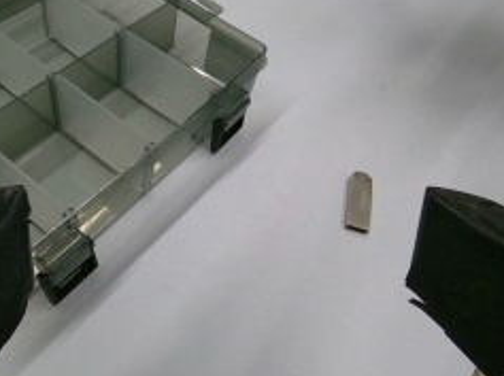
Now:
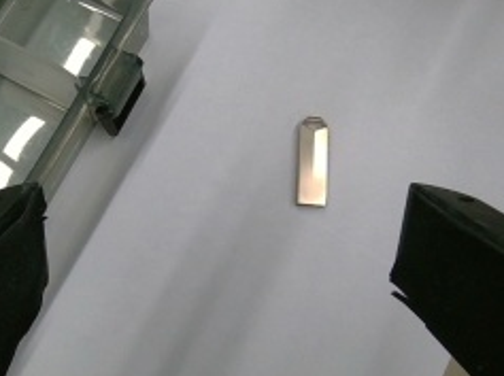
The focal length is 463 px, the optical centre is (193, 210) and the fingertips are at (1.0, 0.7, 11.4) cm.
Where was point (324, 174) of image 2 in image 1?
[368, 211]
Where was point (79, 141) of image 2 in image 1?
[189, 149]
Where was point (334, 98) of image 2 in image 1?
[377, 164]
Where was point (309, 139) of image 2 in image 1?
[357, 185]
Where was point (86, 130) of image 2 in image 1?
[195, 144]
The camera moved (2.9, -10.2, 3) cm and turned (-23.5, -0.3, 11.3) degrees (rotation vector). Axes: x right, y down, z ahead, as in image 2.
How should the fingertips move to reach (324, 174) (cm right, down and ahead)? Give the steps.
Match in image 1: (368, 211)
Lens distortion: small
Without the rotation = (368, 211) rotated by (23.5, 0.3, -11.3) degrees = (366, -30)
Parallax in y = -30 - 174 = -204 px
Pixels from centre = -30 - 210 = -240 px
Depth = (focal length * move down - pixels from centre * move ahead) / parallax = (463 * (-10.2) - (-240) * 3) / (-204) = (-4722.6 - (-720)) / (-204) = -4002.6 / (-204) = 19.6 cm
Right of the camera = (x - centre x) * depth / focal length = (324 - 193) * 19.6 / 463 = 5.5 cm
Down from the camera = (y - centre y) * depth / focal length = (174 - 210) * 19.6 / 463 = -1.5 cm
From the fingertips = (right, down, depth) - fingertips = (5.5, -1.5, 19.6) - (1.0, 0.7, 11.4) = (4.5, -2.2, 8.2) cm
Between the fingers? no
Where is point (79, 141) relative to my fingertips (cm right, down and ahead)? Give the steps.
Match in image 1: (189, 149)
Lens distortion: small
Without the rotation = (189, 149) rotated by (23.5, 0.3, -11.3) degrees = (156, -65)
Parallax in y = -65 - 141 = -206 px
Pixels from centre = -65 - 210 = -275 px
Depth = (focal length * move down - pixels from centre * move ahead) / parallax = (463 * (-10.2) - (-275) * 3) / (-206) = (-4722.6 - (-825)) / (-206) = -3897.6 / (-206) = 18.9 cm
Right of the camera = (x - centre x) * depth / focal length = (79 - 193) * 18.9 / 463 = -4.7 cm
Down from the camera = (y - centre y) * depth / focal length = (141 - 210) * 18.9 / 463 = -2.8 cm
From the fingertips = (right, down, depth) - fingertips = (-4.7, -2.8, 18.9) - (1.0, 0.7, 11.4) = (-5.7, -3.5, 7.5) cm
Between the fingers? no
